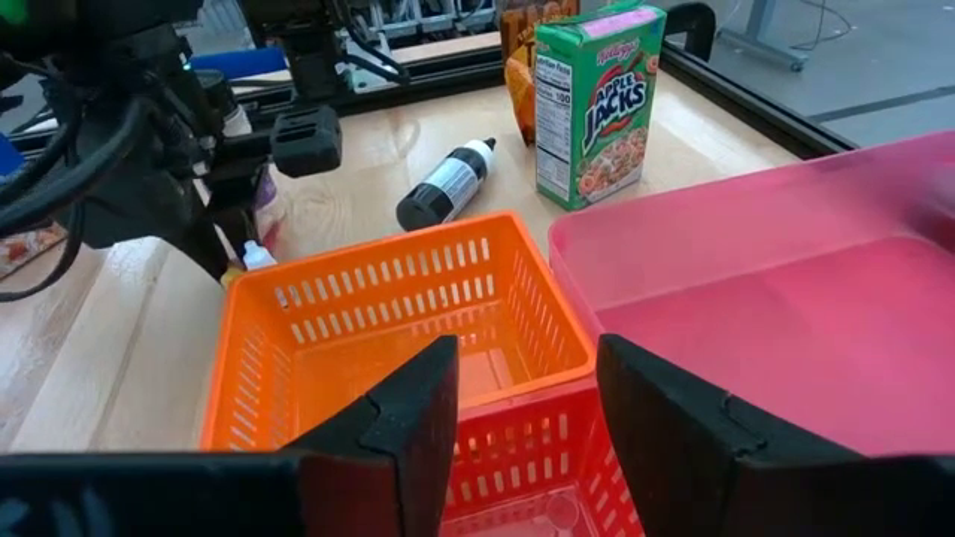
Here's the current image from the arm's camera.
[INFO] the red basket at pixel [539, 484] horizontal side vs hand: right
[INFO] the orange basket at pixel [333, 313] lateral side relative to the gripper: left
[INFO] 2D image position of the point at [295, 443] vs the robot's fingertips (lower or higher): lower
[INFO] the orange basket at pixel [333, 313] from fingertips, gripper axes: 9.3cm left, 6.1cm down, 14.7cm forward
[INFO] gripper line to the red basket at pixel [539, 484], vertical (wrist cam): 9.8cm down
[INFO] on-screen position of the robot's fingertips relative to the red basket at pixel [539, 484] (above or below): above
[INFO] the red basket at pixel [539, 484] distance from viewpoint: 20.2cm
